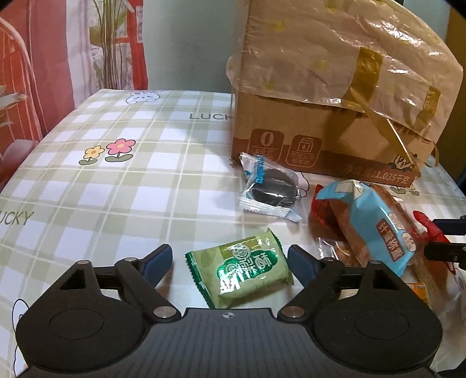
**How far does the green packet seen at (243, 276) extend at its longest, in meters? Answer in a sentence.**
The true length of the green packet seen at (243, 276), not its pixel size, is 0.068 m.

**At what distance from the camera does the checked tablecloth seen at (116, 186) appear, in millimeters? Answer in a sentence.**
The range from the camera to the checked tablecloth seen at (116, 186) is 212 mm.

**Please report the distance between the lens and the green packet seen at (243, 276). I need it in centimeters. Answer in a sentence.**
In this image, the depth of the green packet seen at (243, 276) is roughly 14.4 cm.

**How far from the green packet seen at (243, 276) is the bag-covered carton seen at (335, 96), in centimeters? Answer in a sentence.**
A straight line from the bag-covered carton seen at (335, 96) to the green packet seen at (243, 276) would be 18.1 cm long.

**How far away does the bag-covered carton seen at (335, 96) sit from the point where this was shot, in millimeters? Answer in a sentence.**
The camera is separated from the bag-covered carton seen at (335, 96) by 176 mm.

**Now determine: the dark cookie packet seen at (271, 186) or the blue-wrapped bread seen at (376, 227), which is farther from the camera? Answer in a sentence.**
Checking the dark cookie packet seen at (271, 186) against the blue-wrapped bread seen at (376, 227), the farther from the camera turns out to be the dark cookie packet.

